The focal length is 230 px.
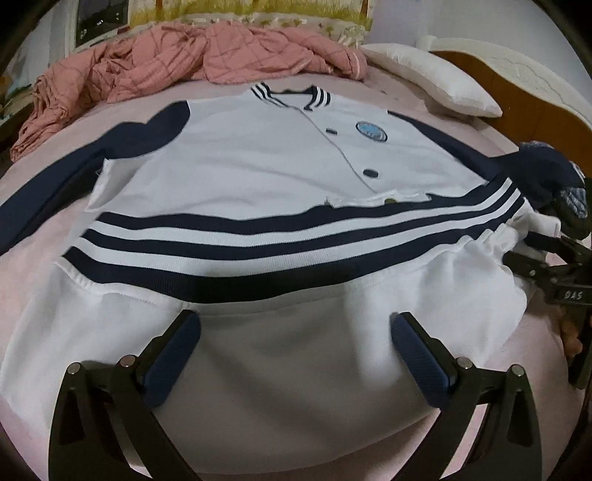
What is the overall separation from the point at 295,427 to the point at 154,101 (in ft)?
2.270

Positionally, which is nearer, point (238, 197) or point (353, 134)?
point (238, 197)

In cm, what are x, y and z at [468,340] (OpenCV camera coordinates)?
(10.6, 5.7, 9.9)

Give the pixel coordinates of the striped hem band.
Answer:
[259, 241]

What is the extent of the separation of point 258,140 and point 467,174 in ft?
1.124

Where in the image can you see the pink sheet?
[46, 249]

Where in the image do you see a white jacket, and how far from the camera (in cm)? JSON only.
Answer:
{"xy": [259, 167], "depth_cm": 22.2}

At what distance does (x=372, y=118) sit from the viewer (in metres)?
0.403

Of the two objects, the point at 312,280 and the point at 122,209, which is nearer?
the point at 312,280

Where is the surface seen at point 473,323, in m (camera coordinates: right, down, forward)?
(0.114, 0.049, 0.106)

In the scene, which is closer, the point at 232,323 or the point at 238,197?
the point at 232,323

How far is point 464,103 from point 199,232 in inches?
35.68

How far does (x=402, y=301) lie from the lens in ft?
0.396

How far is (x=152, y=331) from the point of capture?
0.096 metres

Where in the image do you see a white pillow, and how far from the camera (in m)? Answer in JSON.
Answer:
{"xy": [433, 81], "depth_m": 0.525}

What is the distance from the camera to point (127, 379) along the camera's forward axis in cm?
5.1

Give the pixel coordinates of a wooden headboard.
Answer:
(518,96)

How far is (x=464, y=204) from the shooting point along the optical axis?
0.215m

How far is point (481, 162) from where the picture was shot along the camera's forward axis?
13.34 inches

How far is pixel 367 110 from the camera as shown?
433 mm

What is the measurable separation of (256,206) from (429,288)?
0.139 m

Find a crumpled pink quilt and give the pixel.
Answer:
(185, 56)

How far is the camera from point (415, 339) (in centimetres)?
8.3
